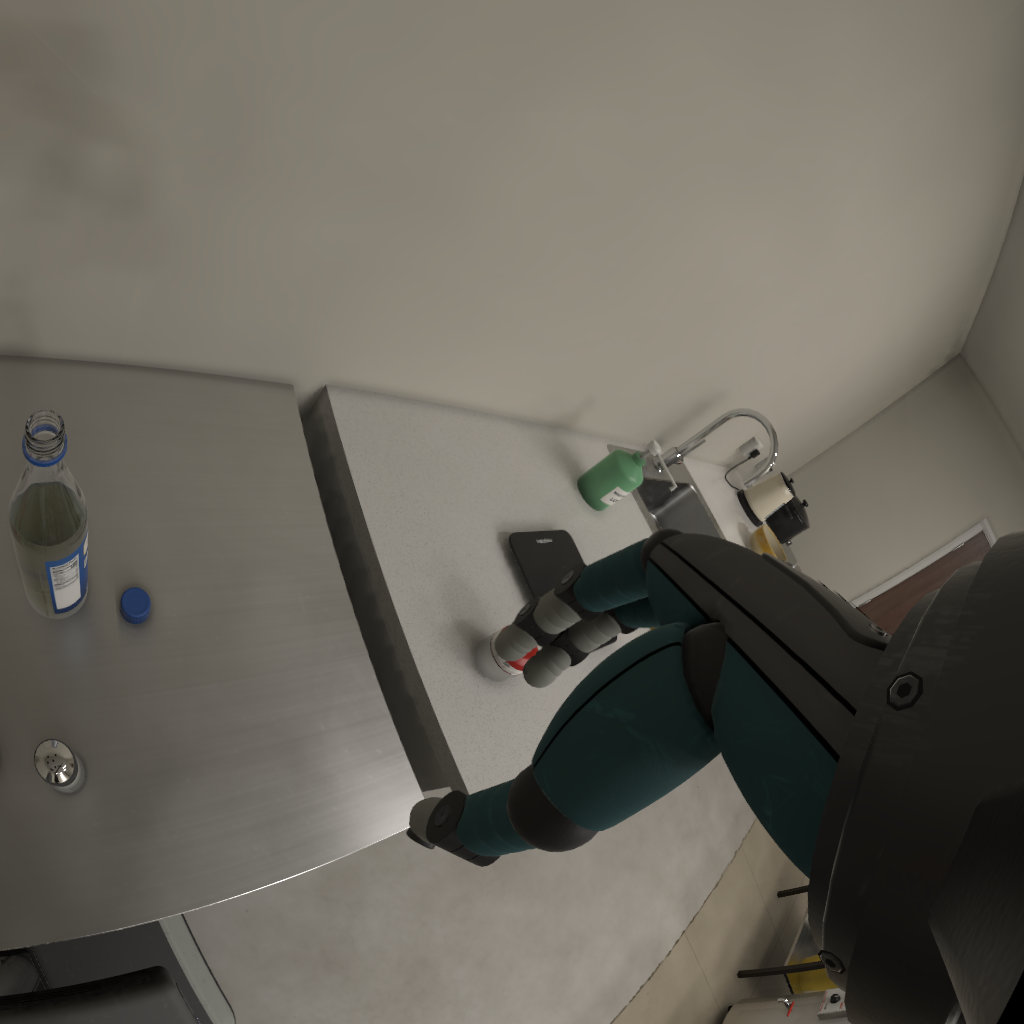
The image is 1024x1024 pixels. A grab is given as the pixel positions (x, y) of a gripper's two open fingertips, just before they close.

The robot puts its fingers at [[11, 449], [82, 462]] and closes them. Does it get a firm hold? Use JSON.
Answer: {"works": true}

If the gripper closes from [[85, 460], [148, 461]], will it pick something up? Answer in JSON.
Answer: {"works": false, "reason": "misses"}

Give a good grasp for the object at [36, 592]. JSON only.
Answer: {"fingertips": [[4, 452], [85, 475]]}

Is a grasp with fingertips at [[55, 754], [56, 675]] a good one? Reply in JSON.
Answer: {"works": false, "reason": "finger_hits_object"}

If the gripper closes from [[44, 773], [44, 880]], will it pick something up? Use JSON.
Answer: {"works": false, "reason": "finger_hits_object"}

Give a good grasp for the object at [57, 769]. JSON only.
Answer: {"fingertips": [[39, 791], [76, 737]]}

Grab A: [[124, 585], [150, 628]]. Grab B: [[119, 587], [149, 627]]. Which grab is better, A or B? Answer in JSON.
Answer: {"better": "A", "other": "blocked"}

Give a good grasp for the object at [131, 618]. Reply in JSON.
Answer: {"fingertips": [[130, 574], [139, 642]]}

